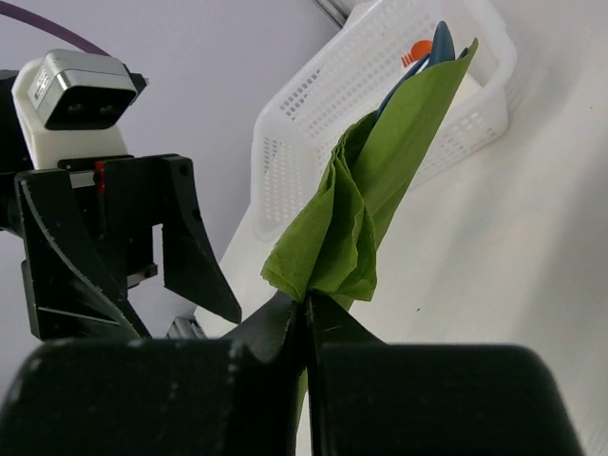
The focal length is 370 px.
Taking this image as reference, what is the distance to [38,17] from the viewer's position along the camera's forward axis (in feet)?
1.74

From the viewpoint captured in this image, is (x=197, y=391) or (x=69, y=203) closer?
(x=197, y=391)

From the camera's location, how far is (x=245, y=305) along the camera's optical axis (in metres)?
0.63

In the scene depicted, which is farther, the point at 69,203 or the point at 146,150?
the point at 146,150

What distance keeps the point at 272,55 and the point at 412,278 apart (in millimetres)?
536

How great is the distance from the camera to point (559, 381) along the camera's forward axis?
290 millimetres

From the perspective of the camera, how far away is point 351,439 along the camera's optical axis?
0.03 m

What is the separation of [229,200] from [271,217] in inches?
11.23

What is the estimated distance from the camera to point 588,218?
0.32m

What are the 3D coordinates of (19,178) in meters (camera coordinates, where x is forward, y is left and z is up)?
(0.182, 0.139, 0.023)

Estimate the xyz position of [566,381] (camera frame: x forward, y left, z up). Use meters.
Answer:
(0.286, -0.204, -0.122)

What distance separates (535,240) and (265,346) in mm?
345

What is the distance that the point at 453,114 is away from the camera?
332 millimetres

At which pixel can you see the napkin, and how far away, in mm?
[381,204], 143 mm

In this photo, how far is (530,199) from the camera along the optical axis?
0.36 metres

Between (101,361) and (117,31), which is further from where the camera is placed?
(117,31)

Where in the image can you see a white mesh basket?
(323, 67)

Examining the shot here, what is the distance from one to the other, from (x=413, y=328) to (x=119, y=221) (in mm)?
302

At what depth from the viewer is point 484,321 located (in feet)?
1.14
